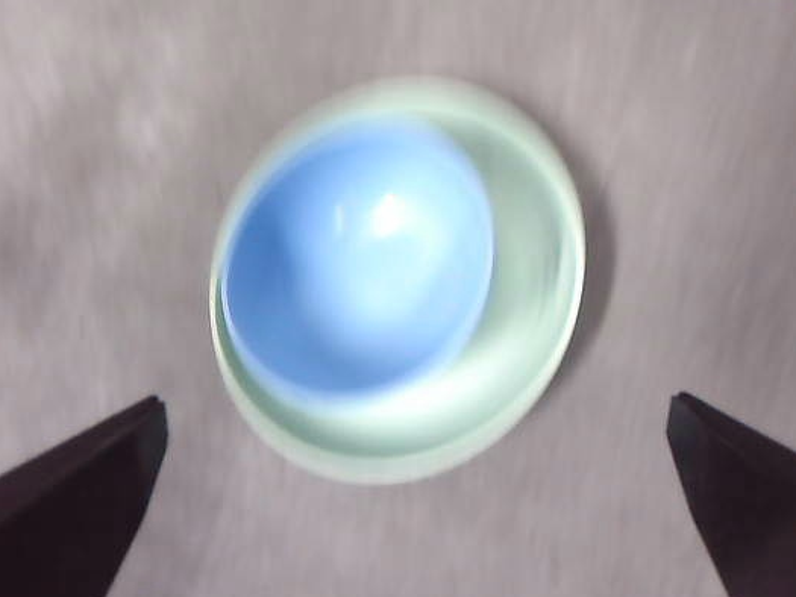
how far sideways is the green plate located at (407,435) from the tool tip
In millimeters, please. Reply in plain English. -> Relative to the jaws, the side-to-side position of the green plate located at (407,435) is 5 millimetres left.
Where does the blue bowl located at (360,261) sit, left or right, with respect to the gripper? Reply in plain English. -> Relative to the gripper, the blue bowl located at (360,261) is on the left.
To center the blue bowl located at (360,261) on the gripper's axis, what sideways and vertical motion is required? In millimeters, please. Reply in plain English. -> Aligning the claw with the blue bowl located at (360,261) in the tool frame takes 32 millimetres left and 68 millimetres down.
